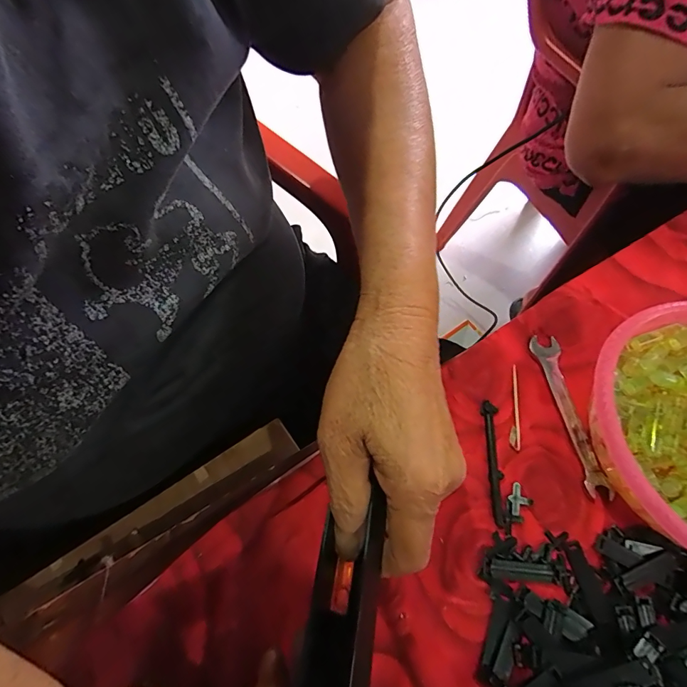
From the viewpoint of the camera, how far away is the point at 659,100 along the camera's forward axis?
1.141ft

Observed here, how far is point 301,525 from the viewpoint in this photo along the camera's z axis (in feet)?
0.83

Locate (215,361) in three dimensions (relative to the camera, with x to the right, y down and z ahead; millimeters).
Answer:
(-78, 11, 251)

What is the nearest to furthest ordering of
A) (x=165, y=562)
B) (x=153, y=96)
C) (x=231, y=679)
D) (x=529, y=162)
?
(x=153, y=96) < (x=231, y=679) < (x=165, y=562) < (x=529, y=162)

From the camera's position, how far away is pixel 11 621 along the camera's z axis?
24.0 cm

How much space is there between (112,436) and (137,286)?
8.2cm

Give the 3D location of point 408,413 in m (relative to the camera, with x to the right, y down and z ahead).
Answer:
(0.031, 0.033, 0.195)

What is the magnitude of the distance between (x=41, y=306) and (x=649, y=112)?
0.47 m

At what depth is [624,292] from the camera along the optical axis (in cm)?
33.3

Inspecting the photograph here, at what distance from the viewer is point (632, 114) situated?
0.36 m

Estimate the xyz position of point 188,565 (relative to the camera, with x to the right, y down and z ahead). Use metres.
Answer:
(-0.089, 0.127, 0.235)

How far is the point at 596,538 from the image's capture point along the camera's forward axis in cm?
25.4

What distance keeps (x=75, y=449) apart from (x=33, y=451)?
1.9 cm

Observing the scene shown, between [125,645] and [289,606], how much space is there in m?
0.08

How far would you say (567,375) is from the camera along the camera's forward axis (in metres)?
0.30

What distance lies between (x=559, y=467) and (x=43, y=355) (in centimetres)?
30.2

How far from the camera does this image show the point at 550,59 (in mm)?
509

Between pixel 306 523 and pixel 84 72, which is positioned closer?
pixel 84 72

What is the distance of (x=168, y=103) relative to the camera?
178 mm

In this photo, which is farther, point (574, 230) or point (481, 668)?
point (574, 230)

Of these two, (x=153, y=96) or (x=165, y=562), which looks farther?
(x=165, y=562)

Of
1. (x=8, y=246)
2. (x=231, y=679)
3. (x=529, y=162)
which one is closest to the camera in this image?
(x=8, y=246)

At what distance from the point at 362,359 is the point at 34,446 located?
6.11 inches
